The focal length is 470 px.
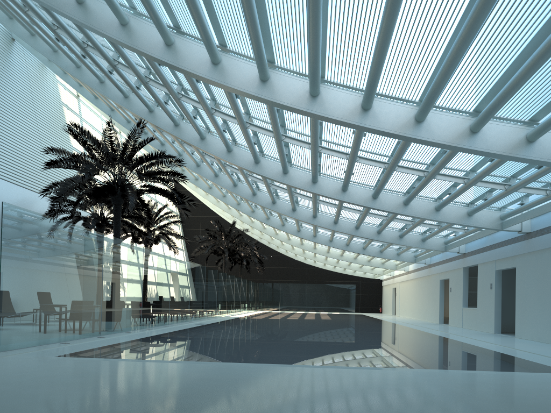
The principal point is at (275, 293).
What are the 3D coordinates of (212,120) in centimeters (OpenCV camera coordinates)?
(-164, -452, 1224)

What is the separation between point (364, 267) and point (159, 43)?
103ft

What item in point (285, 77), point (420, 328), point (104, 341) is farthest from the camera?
point (420, 328)

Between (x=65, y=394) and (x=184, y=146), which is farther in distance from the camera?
(x=184, y=146)

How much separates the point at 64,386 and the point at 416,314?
26.8 m

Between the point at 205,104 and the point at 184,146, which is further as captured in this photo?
the point at 184,146

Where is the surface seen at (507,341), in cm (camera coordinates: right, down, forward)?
(651, 135, 1314)

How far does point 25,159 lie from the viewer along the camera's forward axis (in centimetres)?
2097

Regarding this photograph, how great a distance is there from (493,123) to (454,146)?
75 centimetres

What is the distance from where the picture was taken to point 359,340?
517 inches

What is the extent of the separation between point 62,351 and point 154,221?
765 inches

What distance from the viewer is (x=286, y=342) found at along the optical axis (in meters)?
12.0

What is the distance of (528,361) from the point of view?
8925mm

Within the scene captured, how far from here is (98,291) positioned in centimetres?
1190

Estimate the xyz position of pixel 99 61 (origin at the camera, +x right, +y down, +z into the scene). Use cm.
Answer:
(-488, -645, 1299)

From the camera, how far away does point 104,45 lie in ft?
39.7

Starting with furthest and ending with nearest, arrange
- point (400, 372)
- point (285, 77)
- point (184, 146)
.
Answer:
point (184, 146) > point (285, 77) > point (400, 372)

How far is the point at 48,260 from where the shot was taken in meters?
9.65

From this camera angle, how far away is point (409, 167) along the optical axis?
11350mm

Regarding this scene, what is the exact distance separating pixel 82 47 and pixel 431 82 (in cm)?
926

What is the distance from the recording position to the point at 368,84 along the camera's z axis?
740cm

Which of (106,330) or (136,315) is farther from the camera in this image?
(136,315)

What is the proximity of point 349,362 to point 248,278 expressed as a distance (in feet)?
124
